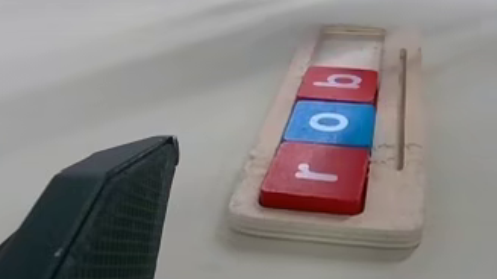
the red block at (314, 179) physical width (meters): 0.030
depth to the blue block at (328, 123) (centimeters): 21.2
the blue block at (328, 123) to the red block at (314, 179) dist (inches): 1.4
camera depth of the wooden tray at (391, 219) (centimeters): 17.3
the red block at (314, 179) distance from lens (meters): 0.182
